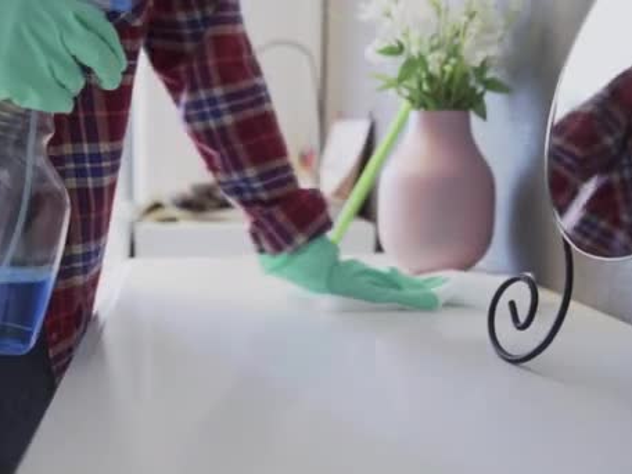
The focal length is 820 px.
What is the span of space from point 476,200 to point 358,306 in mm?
255

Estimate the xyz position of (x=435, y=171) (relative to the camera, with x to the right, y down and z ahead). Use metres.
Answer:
(0.15, -0.08, 1.00)

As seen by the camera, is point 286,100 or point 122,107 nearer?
point 122,107

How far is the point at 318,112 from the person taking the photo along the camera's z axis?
2.21 meters

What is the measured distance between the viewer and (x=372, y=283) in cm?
88

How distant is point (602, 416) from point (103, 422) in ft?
0.98

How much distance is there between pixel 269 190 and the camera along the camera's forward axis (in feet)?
2.85

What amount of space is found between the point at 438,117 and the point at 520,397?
1.80 ft

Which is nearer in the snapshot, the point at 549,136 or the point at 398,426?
the point at 398,426

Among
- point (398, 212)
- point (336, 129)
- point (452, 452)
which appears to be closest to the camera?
point (452, 452)

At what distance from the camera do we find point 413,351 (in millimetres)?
662

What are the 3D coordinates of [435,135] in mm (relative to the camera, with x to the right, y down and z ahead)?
(149, -127, 1022)

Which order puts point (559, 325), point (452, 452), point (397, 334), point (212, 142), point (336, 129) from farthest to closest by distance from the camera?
point (336, 129)
point (212, 142)
point (397, 334)
point (559, 325)
point (452, 452)

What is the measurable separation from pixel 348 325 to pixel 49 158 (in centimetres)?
30

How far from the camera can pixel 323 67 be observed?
2180mm

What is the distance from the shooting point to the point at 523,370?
1.98ft

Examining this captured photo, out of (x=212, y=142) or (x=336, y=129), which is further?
(x=336, y=129)

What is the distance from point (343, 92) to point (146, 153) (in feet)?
1.69

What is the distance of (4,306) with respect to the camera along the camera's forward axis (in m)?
0.59

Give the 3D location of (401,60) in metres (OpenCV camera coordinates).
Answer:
(0.11, -0.23, 1.08)

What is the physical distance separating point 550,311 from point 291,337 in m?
0.29

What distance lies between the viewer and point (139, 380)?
0.55 m

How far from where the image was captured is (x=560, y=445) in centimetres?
45
